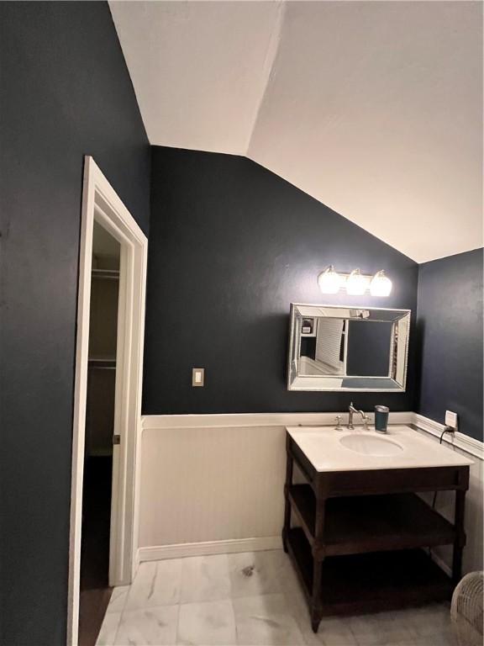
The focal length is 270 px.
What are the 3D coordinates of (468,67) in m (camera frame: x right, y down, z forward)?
(0.71, -0.80, 0.86)

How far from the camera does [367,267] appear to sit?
1.92 metres

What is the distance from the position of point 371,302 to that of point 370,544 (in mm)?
1404

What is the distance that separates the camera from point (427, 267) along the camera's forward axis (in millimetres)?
1915

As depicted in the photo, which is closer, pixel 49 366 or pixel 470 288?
pixel 49 366

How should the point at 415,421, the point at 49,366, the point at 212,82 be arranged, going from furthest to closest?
the point at 415,421
the point at 212,82
the point at 49,366

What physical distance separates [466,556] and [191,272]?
232 centimetres

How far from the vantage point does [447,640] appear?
4.36 ft

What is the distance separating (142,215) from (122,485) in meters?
1.52

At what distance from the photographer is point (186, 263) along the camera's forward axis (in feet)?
5.73

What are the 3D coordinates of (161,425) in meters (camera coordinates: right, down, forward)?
(-0.51, 0.65, 1.72)

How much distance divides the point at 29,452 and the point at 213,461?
141cm

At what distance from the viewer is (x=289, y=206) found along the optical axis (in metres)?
1.84

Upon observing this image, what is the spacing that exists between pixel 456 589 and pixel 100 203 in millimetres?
1995

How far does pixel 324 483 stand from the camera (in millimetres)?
1342

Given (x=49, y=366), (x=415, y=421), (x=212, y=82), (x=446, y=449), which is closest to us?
(x=49, y=366)

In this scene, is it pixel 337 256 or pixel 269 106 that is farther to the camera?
pixel 337 256

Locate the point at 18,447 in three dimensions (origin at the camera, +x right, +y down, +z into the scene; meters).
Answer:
(-0.42, 0.23, 0.51)

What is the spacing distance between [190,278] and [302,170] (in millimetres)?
950

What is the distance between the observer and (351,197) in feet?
5.48

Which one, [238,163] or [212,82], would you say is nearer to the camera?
[212,82]

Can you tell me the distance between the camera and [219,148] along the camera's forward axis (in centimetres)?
171

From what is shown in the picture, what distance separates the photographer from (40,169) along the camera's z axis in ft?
1.79
